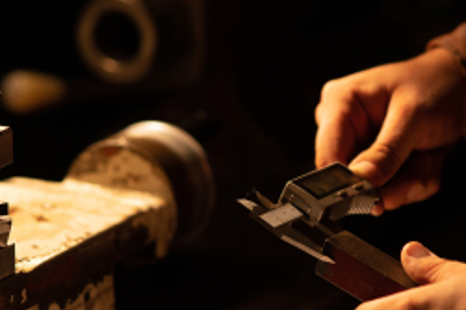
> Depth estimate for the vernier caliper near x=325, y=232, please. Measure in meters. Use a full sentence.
The camera's distance to the vernier caliper near x=325, y=232 comes out to 1.146m.
